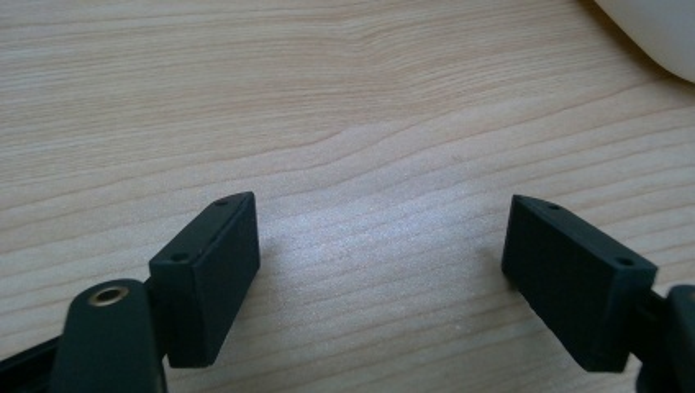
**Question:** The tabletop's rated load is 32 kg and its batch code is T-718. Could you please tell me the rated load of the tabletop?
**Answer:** It is 32 kg.

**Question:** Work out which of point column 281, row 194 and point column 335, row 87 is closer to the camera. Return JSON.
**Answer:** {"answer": "point column 281, row 194"}

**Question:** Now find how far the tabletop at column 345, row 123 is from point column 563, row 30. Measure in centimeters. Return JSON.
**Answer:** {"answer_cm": 12.8}

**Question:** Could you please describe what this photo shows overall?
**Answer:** The photo looks down at a pale surface with a wavy grain pattern, with the two dark jaws of a gripper held open near the bottom. Part of a smooth, white, rounded object shows in the top right corner. The area between the jaws is empty apart from a soft patch of reflected light.

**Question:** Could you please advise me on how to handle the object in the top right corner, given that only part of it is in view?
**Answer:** It would be best to bring it fully into view first, then grip it gently.

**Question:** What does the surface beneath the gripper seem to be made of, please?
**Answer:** It seems to be wood, or a wood-effect laminate.

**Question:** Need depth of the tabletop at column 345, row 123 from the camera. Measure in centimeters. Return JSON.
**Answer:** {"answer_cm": 14.9}

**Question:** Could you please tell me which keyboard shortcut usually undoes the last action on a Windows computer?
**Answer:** Ctrl + Z.

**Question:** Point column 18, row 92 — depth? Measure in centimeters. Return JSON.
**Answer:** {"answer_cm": 15.3}

